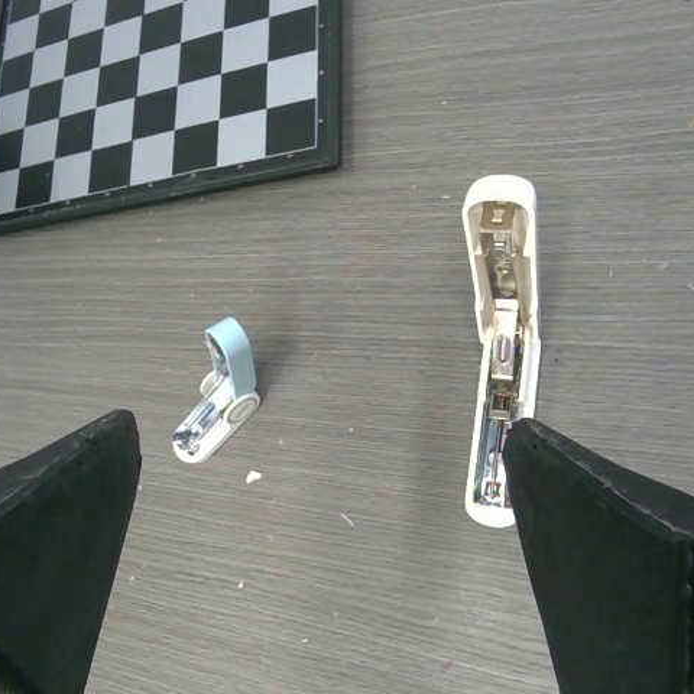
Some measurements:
Question: Is the black-and-white chessboard at (162,100) located at the right of the gripper, in this picture?
Answer: Nope

Question: Is the stapler at (499,203) less than 21 cm away from the gripper tips or not?
Answer: Yep

Question: How much further along its pointing direction must the tool tip go to reach the level of the black-and-white chessboard at (162,100)? Answer in centimeters. Just the number.
Answer: 34.1

